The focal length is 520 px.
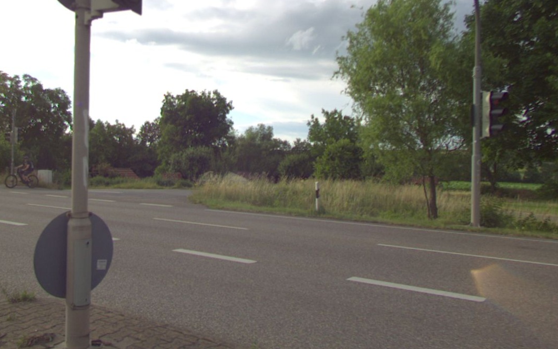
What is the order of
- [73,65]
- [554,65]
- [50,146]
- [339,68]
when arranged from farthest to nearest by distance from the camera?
[50,146]
[339,68]
[554,65]
[73,65]

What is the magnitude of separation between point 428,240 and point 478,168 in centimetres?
409

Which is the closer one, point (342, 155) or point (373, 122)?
point (373, 122)

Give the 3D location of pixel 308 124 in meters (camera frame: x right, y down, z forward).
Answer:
(3.85, -6.78, 74.14)

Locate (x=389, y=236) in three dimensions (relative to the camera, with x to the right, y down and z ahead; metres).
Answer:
(2.31, 1.27, 12.01)

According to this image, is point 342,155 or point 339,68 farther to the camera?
point 342,155

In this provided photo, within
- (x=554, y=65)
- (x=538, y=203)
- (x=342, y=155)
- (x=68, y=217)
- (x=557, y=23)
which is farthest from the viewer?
(x=538, y=203)

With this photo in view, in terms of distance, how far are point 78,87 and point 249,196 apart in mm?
17741

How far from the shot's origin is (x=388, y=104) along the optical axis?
18422mm

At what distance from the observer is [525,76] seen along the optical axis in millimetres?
19746

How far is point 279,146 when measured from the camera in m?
78.5

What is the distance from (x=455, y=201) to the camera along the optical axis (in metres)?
28.4

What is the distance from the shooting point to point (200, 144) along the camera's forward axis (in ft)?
222

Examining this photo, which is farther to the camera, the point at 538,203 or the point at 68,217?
the point at 538,203

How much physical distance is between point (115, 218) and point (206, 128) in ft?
187

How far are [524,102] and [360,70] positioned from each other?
221 inches

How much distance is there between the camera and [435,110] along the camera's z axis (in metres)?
18.3

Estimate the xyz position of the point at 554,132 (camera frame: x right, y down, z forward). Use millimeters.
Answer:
(9801, -1545, 21128)

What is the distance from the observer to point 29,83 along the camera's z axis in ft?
179

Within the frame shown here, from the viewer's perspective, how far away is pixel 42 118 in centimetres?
5313

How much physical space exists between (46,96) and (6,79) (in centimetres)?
580

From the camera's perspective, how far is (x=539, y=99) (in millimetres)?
19665

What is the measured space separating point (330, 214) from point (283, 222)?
8.20 ft
